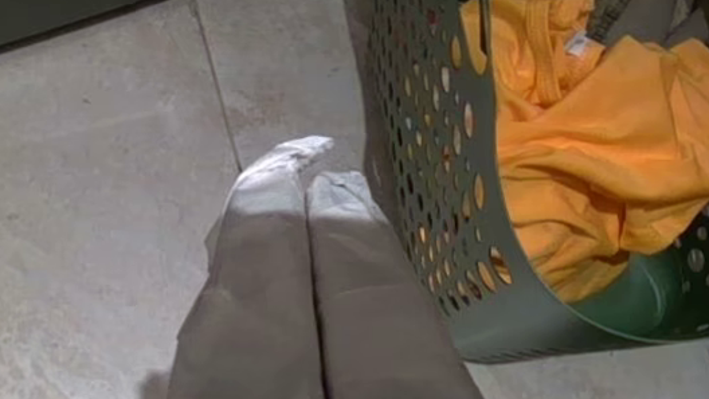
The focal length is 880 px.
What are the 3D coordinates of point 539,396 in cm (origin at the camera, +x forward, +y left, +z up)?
(71.1, -14.1, -15.6)

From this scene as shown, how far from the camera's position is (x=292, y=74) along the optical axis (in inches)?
30.13

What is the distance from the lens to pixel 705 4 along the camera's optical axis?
67.3cm

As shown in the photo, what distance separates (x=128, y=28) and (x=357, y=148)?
0.745 ft

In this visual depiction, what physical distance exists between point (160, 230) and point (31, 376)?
155 millimetres

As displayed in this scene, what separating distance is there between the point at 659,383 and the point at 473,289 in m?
0.297

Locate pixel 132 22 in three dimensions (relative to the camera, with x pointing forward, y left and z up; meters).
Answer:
(0.758, 0.198, 0.157)

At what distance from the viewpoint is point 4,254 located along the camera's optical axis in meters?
0.674

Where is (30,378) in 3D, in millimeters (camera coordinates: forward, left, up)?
(647, 254, -139)

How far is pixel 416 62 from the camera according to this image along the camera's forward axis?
22.44 inches

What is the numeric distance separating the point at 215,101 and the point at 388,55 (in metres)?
0.175

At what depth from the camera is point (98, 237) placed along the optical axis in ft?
2.270

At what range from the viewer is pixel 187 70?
752 millimetres

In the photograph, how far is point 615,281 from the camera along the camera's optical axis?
2.418ft

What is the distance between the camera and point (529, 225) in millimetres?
595

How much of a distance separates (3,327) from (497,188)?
427mm

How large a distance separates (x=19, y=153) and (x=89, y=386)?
0.205 meters

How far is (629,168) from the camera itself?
1.930 feet
